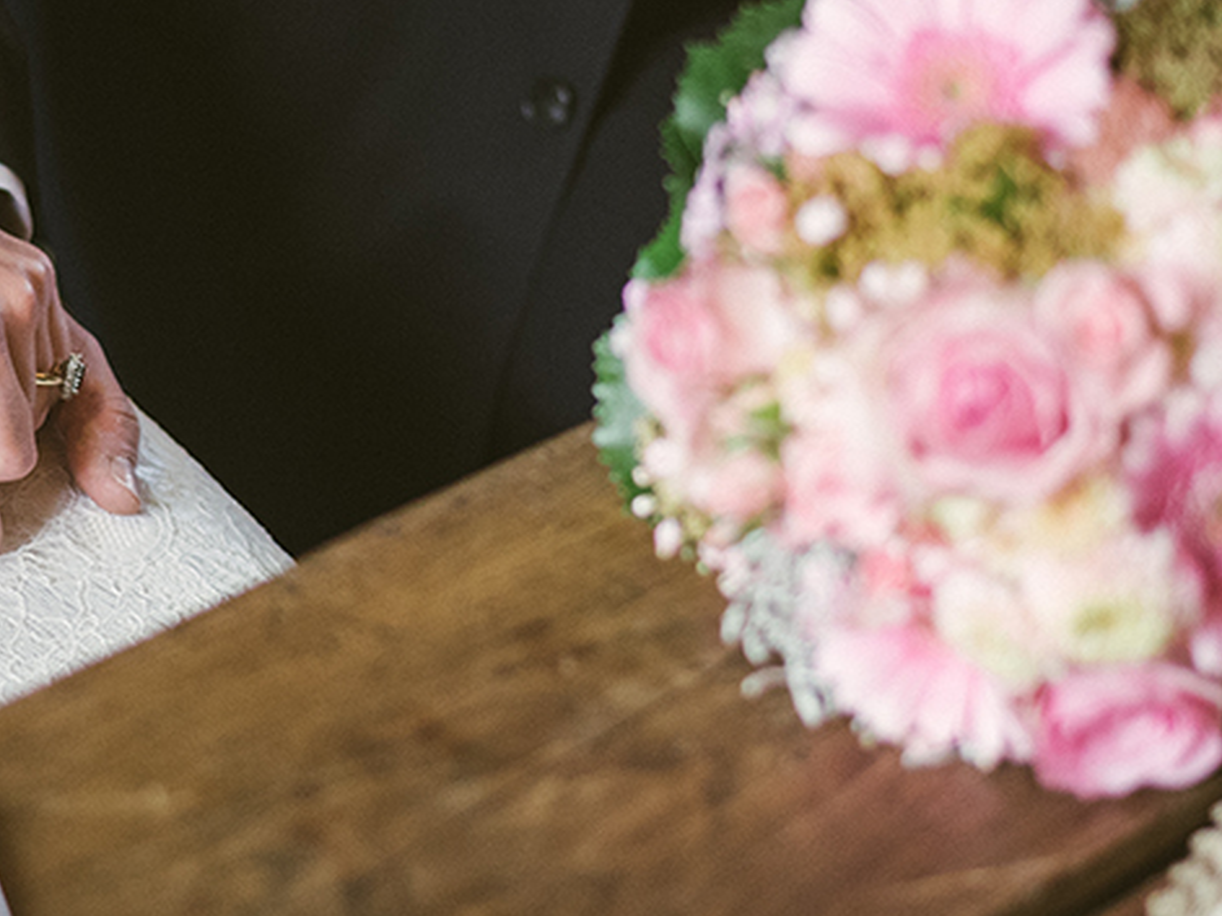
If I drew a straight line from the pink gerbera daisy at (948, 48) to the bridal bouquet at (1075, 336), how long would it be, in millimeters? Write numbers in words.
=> Seventy-three millimetres
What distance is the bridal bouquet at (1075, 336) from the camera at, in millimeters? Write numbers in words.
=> Five hundred forty-two millimetres
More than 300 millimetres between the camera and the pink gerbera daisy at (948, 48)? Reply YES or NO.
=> YES
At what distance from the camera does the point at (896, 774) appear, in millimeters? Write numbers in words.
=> Six hundred thirteen millimetres
